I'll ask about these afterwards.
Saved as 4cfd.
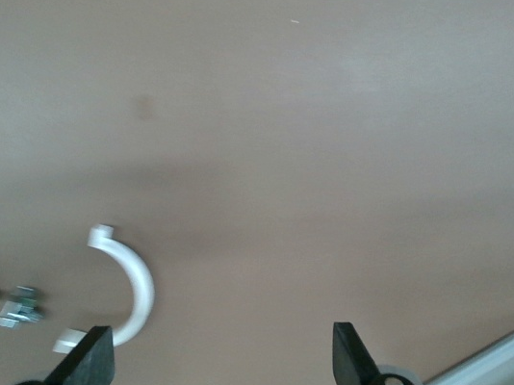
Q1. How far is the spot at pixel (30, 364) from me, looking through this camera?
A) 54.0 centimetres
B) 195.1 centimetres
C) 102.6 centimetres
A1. A)

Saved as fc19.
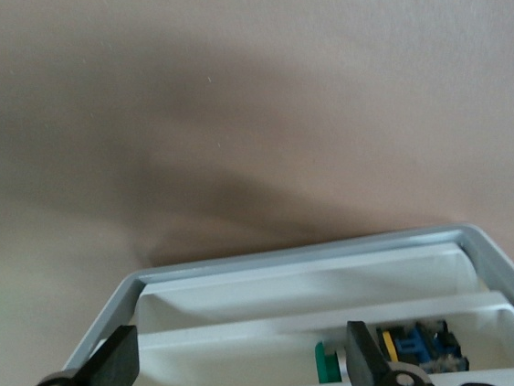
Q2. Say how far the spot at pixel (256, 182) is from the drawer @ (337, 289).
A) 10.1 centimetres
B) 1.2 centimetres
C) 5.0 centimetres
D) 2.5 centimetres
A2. A)

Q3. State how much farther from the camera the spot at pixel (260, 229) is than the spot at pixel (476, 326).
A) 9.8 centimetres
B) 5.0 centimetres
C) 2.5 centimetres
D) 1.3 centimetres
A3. A)

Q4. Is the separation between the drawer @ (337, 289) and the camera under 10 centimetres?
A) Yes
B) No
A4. B)

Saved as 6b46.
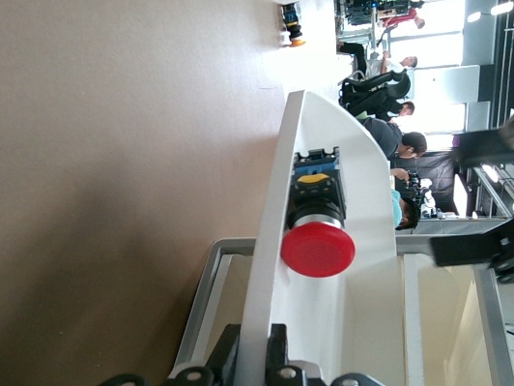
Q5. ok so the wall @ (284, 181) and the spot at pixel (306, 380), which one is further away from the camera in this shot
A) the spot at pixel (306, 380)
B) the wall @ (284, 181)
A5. B)

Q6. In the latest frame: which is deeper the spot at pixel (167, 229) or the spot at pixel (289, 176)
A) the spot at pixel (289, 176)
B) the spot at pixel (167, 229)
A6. B)

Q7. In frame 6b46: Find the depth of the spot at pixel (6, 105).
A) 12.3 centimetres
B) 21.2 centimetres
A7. B)

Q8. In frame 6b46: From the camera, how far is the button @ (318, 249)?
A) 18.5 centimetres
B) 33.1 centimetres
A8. A)

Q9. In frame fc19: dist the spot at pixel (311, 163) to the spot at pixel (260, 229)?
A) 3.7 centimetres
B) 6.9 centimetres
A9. B)

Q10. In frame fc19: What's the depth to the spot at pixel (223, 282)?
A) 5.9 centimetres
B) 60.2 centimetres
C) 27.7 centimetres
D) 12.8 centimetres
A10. C)

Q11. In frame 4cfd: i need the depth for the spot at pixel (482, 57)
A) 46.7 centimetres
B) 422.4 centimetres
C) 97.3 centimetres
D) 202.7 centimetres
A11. A)

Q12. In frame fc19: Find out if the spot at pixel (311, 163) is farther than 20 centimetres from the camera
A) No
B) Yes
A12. B)

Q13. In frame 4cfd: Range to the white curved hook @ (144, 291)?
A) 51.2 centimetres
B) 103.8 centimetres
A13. A)

